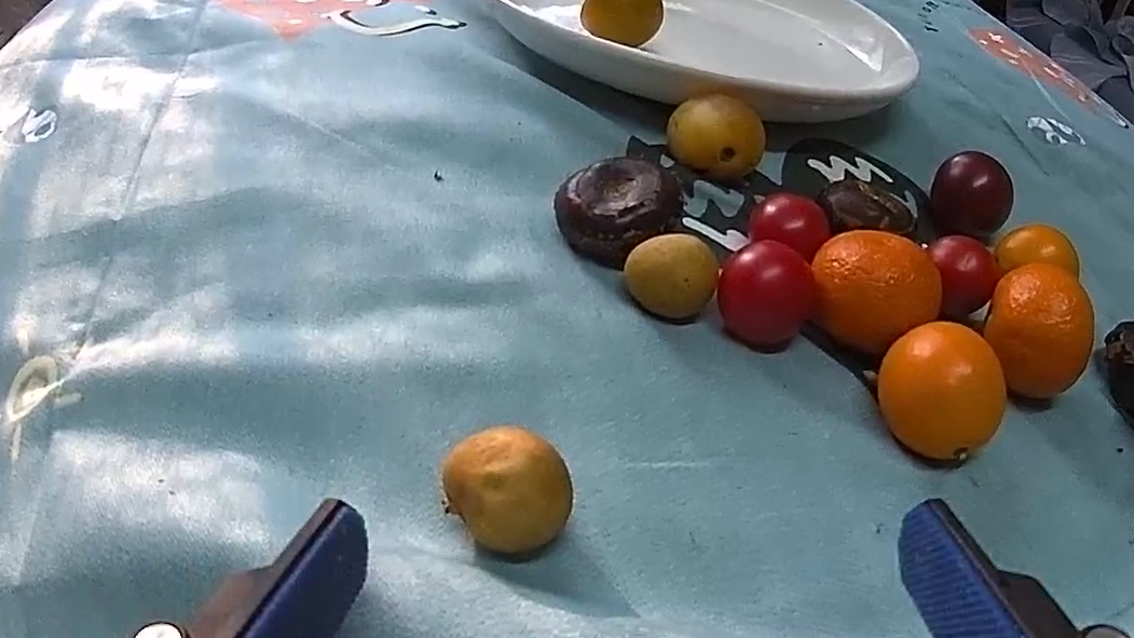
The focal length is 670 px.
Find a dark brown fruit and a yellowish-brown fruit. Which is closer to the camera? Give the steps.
Dark brown fruit: pixel (620, 202), depth: about 21.3 cm
Yellowish-brown fruit: pixel (507, 479), depth: about 13.0 cm
Comparison: 13.0 < 21.3
Answer: yellowish-brown fruit
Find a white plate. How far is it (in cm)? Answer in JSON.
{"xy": [747, 26], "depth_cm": 39.5}
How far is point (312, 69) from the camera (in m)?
0.272
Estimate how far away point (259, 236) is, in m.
0.195
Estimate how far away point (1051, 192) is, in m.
0.331
